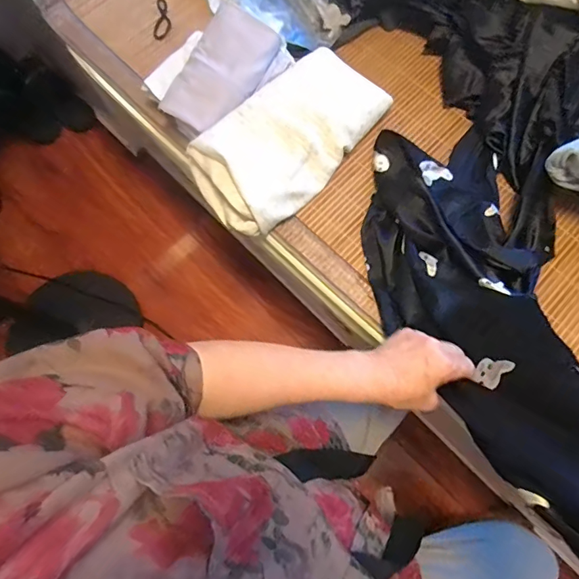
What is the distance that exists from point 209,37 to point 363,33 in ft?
1.037

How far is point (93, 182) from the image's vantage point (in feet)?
4.783

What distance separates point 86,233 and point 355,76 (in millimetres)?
1127

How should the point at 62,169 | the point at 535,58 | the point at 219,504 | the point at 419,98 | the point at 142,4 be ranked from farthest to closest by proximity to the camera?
the point at 62,169, the point at 142,4, the point at 419,98, the point at 535,58, the point at 219,504

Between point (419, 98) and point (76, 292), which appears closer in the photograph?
point (419, 98)

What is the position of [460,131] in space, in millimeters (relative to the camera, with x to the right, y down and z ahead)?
(308, -284, 773)

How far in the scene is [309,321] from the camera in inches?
39.92

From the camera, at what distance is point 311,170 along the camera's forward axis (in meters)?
0.729

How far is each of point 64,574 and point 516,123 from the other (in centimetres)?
79.2

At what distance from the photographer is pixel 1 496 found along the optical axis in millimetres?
189

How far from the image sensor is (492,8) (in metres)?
0.708

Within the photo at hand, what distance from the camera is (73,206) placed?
1475 mm

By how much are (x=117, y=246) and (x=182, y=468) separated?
4.698ft

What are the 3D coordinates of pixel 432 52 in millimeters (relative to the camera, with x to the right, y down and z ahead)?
(278, -461, 830)

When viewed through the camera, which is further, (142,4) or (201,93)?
(142,4)

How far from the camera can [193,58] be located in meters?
0.735

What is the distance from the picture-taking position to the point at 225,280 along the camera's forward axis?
4.427 feet

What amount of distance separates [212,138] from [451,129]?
1.388 ft

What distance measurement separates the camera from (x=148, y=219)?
1.574 meters

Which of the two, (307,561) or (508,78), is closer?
(307,561)

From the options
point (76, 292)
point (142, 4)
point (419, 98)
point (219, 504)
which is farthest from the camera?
point (76, 292)

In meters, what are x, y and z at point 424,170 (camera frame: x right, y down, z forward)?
(0.220, -0.193, 0.703)

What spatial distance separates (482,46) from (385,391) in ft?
2.064
